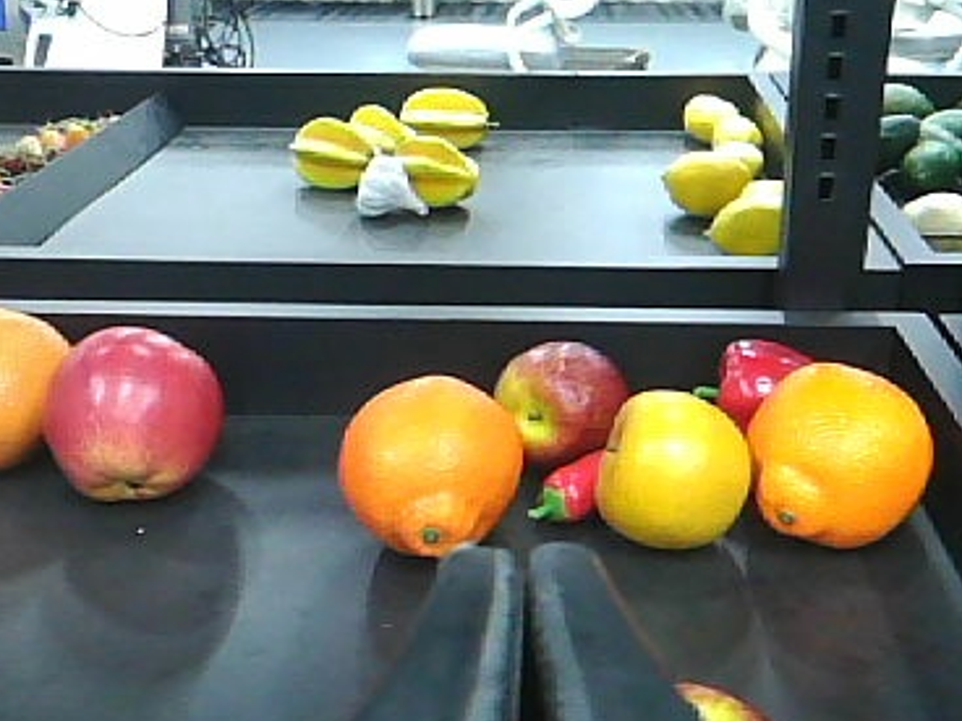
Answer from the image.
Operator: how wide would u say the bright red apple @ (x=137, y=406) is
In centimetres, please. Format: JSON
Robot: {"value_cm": 9.2}
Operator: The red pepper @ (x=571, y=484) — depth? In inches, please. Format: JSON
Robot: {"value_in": 27.1}
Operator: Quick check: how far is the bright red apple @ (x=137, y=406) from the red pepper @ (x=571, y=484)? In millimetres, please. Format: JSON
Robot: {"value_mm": 232}
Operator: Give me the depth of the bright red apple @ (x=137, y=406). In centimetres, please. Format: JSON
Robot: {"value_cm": 68.4}
